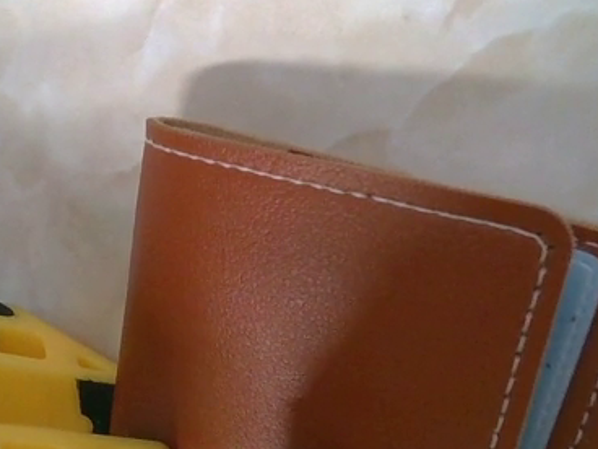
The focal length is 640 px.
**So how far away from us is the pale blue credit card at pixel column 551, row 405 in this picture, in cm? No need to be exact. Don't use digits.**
Nine centimetres

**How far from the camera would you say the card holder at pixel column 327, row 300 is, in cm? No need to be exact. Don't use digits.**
Nine centimetres

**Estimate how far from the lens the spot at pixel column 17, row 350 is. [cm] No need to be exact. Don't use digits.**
Thirteen centimetres

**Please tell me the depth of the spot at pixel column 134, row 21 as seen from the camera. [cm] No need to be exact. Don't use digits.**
Twelve centimetres

